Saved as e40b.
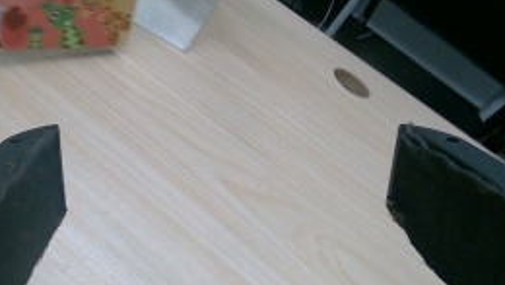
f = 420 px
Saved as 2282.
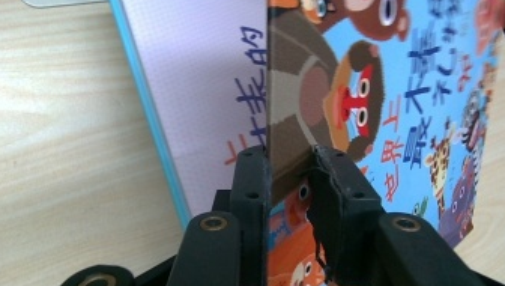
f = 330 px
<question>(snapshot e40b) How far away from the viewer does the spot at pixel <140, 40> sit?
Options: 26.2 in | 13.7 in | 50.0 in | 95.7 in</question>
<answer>13.7 in</answer>
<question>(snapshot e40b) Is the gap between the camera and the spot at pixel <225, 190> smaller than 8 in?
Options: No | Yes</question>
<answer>No</answer>
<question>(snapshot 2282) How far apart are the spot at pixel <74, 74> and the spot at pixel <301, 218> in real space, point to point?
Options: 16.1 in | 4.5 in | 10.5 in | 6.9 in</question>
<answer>6.9 in</answer>
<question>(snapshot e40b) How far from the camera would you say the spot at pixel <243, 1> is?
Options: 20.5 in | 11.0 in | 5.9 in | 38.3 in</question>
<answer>20.5 in</answer>
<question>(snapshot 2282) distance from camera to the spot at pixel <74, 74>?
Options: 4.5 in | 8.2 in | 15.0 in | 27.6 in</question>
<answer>8.2 in</answer>
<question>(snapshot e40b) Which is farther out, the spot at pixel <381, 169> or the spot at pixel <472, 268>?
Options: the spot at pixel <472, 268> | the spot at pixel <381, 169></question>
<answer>the spot at pixel <381, 169></answer>
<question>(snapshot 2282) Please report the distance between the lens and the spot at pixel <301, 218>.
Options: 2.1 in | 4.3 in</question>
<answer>4.3 in</answer>
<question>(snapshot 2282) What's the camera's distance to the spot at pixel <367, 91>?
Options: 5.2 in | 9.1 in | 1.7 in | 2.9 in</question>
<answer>5.2 in</answer>
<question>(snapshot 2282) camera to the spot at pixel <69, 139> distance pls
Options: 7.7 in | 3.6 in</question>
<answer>7.7 in</answer>
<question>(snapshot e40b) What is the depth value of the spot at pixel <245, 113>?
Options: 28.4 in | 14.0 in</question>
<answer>14.0 in</answer>
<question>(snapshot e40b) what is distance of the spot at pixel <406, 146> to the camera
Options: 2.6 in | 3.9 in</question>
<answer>3.9 in</answer>
